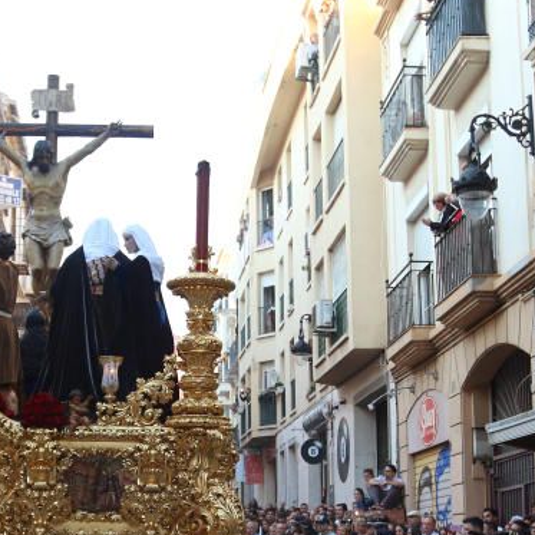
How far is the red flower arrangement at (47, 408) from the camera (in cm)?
737.5
